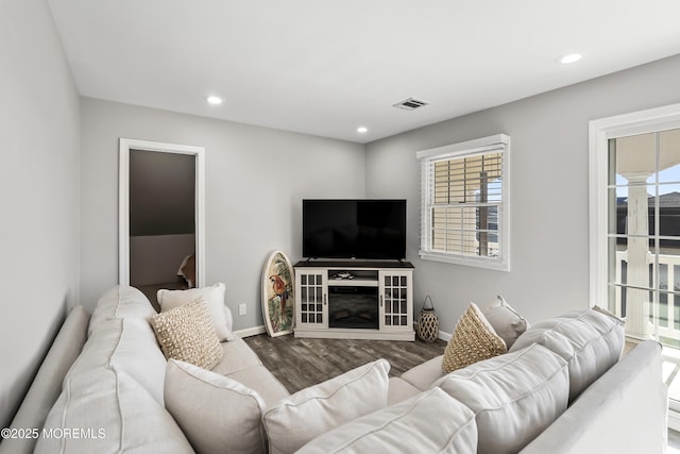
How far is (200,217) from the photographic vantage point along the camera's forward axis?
11.2 feet

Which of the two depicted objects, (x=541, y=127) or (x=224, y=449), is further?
(x=541, y=127)

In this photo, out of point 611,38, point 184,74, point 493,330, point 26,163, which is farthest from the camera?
point 184,74

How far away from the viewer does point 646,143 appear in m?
2.33

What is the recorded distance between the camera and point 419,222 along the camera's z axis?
403 centimetres

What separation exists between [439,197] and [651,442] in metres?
2.75

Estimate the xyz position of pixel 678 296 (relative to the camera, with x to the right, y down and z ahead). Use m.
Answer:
(2.39, 0.49, 2.21)

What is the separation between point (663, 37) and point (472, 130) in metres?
1.56

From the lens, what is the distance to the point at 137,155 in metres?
4.07

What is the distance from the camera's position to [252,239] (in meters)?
3.78

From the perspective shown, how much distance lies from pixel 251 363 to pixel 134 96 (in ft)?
8.44

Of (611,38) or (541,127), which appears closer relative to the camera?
(611,38)

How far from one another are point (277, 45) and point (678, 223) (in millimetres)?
3013

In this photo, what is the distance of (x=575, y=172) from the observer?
262 cm

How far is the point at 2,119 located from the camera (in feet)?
3.06

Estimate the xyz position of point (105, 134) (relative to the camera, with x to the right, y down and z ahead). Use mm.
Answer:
(-2205, -870, 2951)

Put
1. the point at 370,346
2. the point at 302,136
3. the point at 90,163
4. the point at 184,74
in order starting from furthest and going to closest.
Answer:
the point at 302,136
the point at 370,346
the point at 90,163
the point at 184,74

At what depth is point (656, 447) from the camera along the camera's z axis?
4.72 feet

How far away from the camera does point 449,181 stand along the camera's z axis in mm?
3668

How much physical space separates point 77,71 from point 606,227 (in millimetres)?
4297

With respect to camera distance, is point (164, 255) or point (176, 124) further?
point (164, 255)

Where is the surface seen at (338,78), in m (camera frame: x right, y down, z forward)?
(-0.01, -1.20, 2.53)

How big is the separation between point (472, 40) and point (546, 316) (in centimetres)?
237
